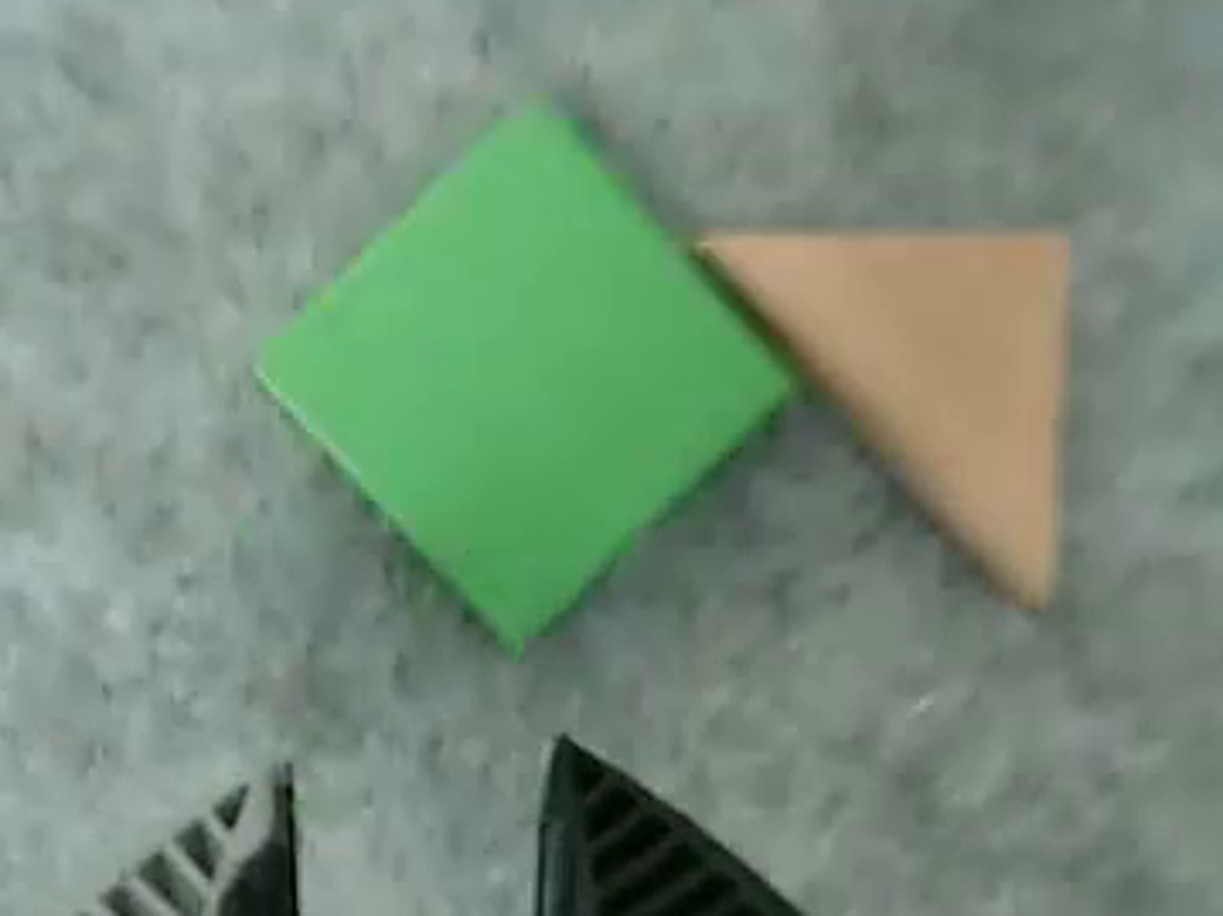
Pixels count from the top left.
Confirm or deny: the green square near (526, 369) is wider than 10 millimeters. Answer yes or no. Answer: Yes
